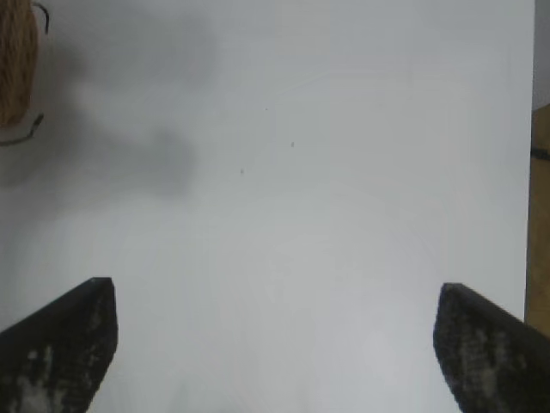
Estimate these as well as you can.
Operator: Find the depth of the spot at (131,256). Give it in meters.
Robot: About 0.404 meters.
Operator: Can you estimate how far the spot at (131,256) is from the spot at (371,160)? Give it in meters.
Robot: About 0.243 meters.
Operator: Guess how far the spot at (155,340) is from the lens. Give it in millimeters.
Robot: About 393 millimeters.
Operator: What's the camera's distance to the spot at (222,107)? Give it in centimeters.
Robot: About 43.2 centimeters.
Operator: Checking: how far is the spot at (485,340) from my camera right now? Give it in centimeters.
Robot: About 9.8 centimeters.
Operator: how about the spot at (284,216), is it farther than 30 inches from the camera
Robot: Nope.
